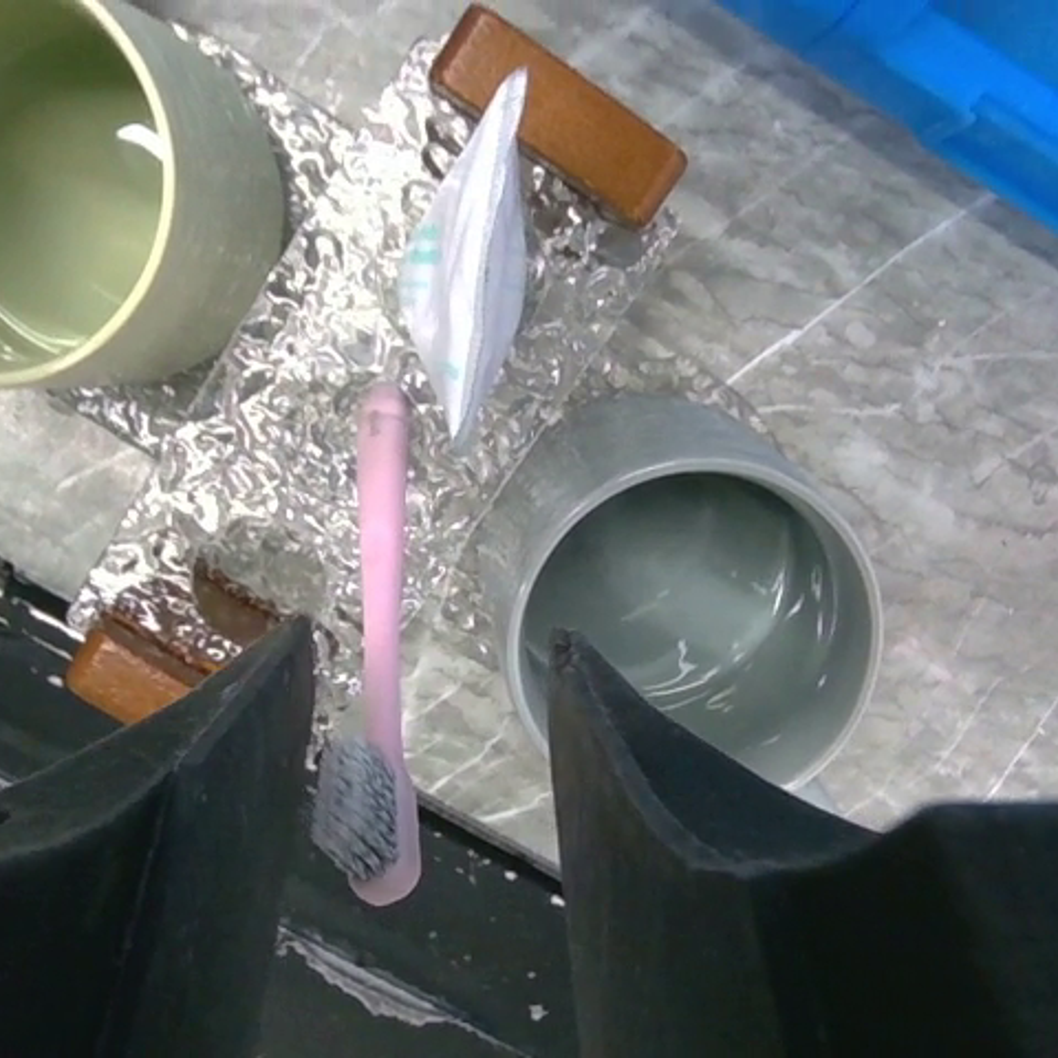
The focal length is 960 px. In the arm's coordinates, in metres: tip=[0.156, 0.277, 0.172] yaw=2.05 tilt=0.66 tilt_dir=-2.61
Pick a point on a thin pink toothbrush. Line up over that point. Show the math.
Thin pink toothbrush: at (380, 549)
Where the gripper would land: (458, 518)
Gap right in the image ≈ -0.014 m
Gap up in the image ≈ 0.001 m
Image right, in the arm's axes = (cos(yaw), sin(yaw)) = (cos(2.05), sin(2.05)) = (-0.461, 0.887)
Image up, in the arm's axes = (-sin(yaw), cos(yaw)) = (-0.887, -0.461)
Move = gap right · image right + gap up · image up = -0.014 · (-0.461, 0.887) + 0.001 · (-0.887, -0.461) = (0.006, -0.013) m
Target = tip + move = (0.156, 0.277) + (0.006, -0.013) = (0.162, 0.264) m
Distance to move = √(0.006² + (-0.013)²) = 0.014 m
Lined up already (within 0.02 m)? 0.014 < 0.02, so yes
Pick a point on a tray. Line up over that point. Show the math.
Tray: at (250, 450)
Where the gripper would land: (458, 518)
Gap right in the image ≈ -0.052 m
Gap up in the image ≈ 0.018 m
Image right, in the arm's axes = (cos(yaw), sin(yaw)) = (cos(2.05), sin(2.05)) = (-0.461, 0.887)
Image up, in the arm's axes = (-sin(yaw), cos(yaw)) = (-0.887, -0.461)
Move = gap right · image right + gap up · image up = -0.052 · (-0.461, 0.887) + 0.018 · (-0.887, -0.461) = (0.008, -0.054) m
Target = tip + move = (0.156, 0.277) + (0.008, -0.054) = (0.164, 0.223) m
Distance to move = √(0.008² + (-0.054)²) = 0.055 m
Lined up already (within 0.02 m)? 0.055 ≥ 0.02, so no
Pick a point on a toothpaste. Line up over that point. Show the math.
Toothpaste: at (470, 252)
Where the gripper would land: (458, 518)
Gap right in the image ≈ 0.008 m
Gap up in the image ≈ 0.058 m
Image right, in the arm's axes = (cos(yaw), sin(yaw)) = (cos(2.05), sin(2.05)) = (-0.461, 0.887)
Image up, in the arm's axes = (-sin(yaw), cos(yaw)) = (-0.887, -0.461)
Move = gap right · image right + gap up · image up = 0.008 · (-0.461, 0.887) + 0.058 · (-0.887, -0.461) = (-0.055, -0.020) m
Target = tip + move = (0.156, 0.277) + (-0.055, -0.020) = (0.101, 0.257) m
Distance to move = √((-0.055)² + (-0.020)²) = 0.059 m
Lined up already (within 0.02 m)? 0.059 ≥ 0.02, so no
